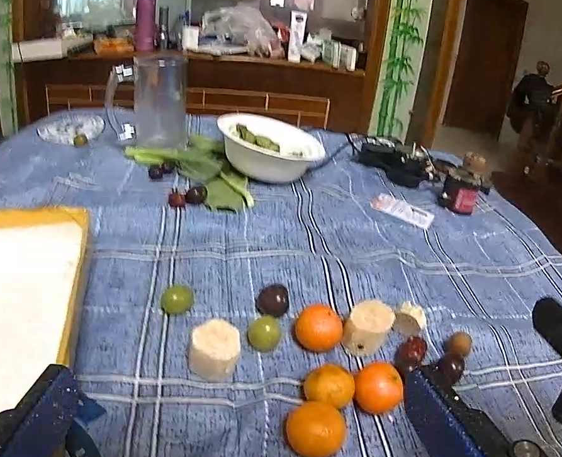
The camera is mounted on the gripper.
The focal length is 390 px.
How far does the spot at <280, 422> lie from the point of view of this shot?
approximately 22.5 centimetres

How far does the spot at <4, 24> lie from the point of view of this shot?
approximately 107.4 centimetres

How far does the spot at <389, 434> lie from the point of view of this shot?
approximately 22.2 centimetres

How far does the spot at <544, 300> lie from the point of view of this shot?
approximately 15.6 centimetres

